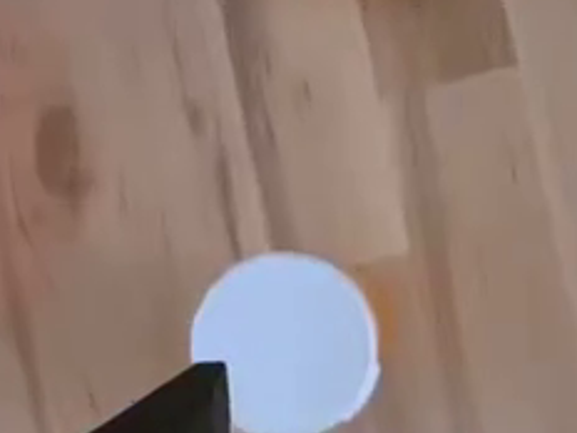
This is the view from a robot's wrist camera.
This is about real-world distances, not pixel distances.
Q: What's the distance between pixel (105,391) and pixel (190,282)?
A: 1.9 inches
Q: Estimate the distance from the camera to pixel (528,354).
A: 9.4 inches
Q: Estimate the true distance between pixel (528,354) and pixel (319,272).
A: 3.4 inches
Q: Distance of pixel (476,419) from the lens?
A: 9.5 inches
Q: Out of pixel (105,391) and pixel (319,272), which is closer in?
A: Pixel (319,272)
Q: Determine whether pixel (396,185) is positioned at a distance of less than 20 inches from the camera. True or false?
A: True
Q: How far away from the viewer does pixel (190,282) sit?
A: 10.4 inches
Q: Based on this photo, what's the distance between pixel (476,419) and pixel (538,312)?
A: 1.5 inches
